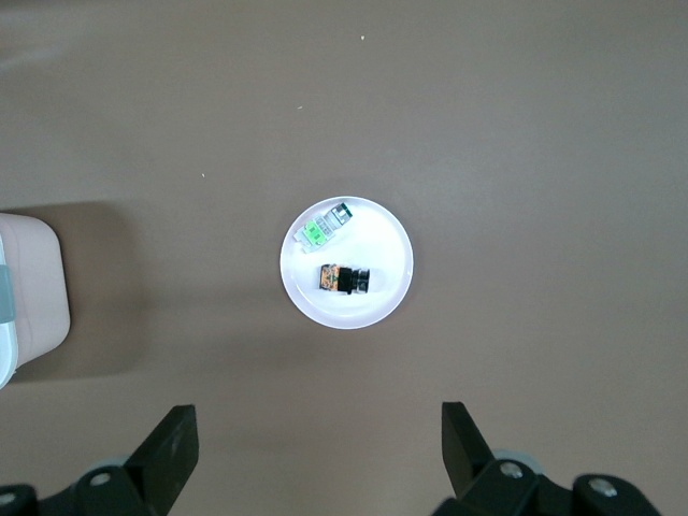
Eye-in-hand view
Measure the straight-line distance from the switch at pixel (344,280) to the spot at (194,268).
222 mm
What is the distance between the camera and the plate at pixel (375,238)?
590 mm
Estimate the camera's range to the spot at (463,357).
600 mm
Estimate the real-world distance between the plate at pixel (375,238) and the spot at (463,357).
215 mm
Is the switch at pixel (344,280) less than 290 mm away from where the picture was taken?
no
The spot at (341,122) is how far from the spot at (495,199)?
242 mm
